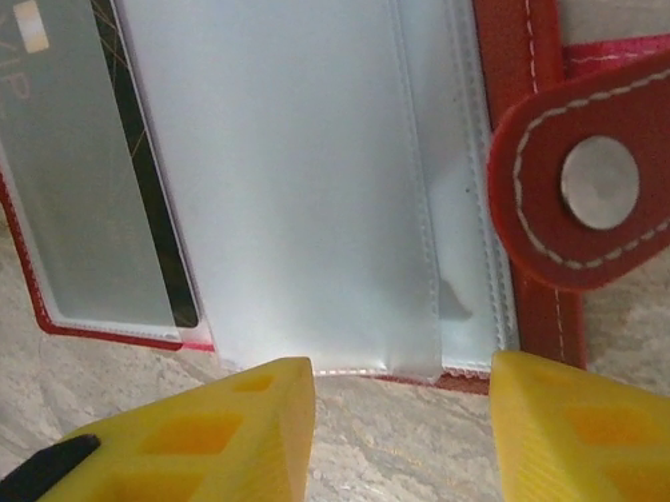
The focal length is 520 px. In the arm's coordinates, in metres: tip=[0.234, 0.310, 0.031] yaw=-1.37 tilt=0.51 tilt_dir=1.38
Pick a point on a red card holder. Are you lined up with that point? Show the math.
Red card holder: pixel (627, 94)
Spot straight below the gripper: (426, 349)
Offset right in the image ≈ 0.033 m
Offset up in the image ≈ 0.052 m
Image right, in the arm's axes = (cos(yaw), sin(yaw)) = (cos(-1.37), sin(-1.37)) = (0.199, -0.980)
Image up, in the arm's axes = (-sin(yaw), cos(yaw)) = (0.980, 0.199)
Move = offset right × image right + offset up × image up = 0.033 × (0.199, -0.980) + 0.052 × (0.980, 0.199) = (0.058, -0.022) m
New position = tip + move = (0.234, 0.310) + (0.058, -0.022) = (0.292, 0.288) m
Distance to move = √(0.058² + (-0.022)²) = 0.062 m
Lined up (within 0.02 m)? 0.062 ≥ 0.02, so no
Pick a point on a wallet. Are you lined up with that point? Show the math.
Wallet: pixel (286, 114)
Spot straight below the gripper: (426, 349)
Offset right in the image ≈ -0.026 m
Offset up in the image ≈ 0.046 m
Image right, in the arm's axes = (cos(yaw), sin(yaw)) = (cos(-1.37), sin(-1.37)) = (0.199, -0.980)
Image up, in the arm's axes = (-sin(yaw), cos(yaw)) = (0.980, 0.199)
Move = offset right × image right + offset up × image up = -0.026 × (0.199, -0.980) + 0.046 × (0.980, 0.199) = (0.040, 0.035) m
New position = tip + move = (0.234, 0.310) + (0.040, 0.035) = (0.274, 0.345) m
Distance to move = √(0.040² + 0.035²) = 0.053 m
Lined up (within 0.02 m)? 0.053 ≥ 0.02, so no
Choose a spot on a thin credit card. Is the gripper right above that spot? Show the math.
Thin credit card: pixel (52, 75)
Spot straight below the gripper: (426, 349)
Offset right in the image ≈ -0.093 m
Offset up in the image ≈ 0.054 m
Image right, in the arm's axes = (cos(yaw), sin(yaw)) = (cos(-1.37), sin(-1.37)) = (0.199, -0.980)
Image up, in the arm's axes = (-sin(yaw), cos(yaw)) = (0.980, 0.199)
Move = offset right × image right + offset up × image up = -0.093 × (0.199, -0.980) + 0.054 × (0.980, 0.199) = (0.034, 0.102) m
New position = tip + move = (0.234, 0.310) + (0.034, 0.102) = (0.268, 0.412) m
Distance to move = √(0.034² + 0.102²) = 0.108 m
Lined up (within 0.02 m)? 0.108 ≥ 0.02, so no
